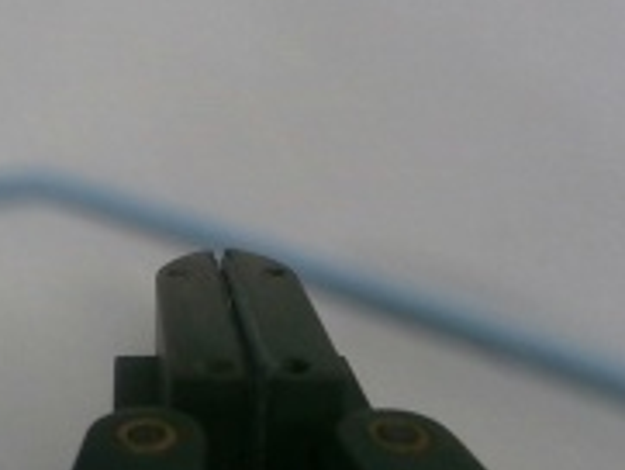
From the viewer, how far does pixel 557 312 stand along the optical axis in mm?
138

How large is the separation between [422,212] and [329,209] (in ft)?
0.054

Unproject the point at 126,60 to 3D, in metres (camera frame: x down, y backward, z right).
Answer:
(-0.036, -0.151, -0.038)

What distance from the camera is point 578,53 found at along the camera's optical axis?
15.2cm

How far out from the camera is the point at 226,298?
0.090 metres

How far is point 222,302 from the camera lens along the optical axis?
0.089 metres

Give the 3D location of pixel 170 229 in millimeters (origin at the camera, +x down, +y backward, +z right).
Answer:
(-1, -141, -27)

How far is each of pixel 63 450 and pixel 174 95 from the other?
7.2 centimetres

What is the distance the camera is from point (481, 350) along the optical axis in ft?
0.446

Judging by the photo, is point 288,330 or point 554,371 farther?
point 554,371

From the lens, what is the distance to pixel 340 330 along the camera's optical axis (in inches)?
5.36

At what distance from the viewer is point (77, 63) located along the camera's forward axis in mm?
151

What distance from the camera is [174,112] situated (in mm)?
148

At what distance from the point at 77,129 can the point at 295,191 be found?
4.5 cm

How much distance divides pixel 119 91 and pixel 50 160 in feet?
0.065

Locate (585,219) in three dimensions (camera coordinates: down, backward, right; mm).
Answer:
(-2, -143, 46)

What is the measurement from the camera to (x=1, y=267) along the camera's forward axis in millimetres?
138

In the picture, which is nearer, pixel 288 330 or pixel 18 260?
pixel 288 330

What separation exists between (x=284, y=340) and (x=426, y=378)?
2.35 inches

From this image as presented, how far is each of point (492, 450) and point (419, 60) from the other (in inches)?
2.84
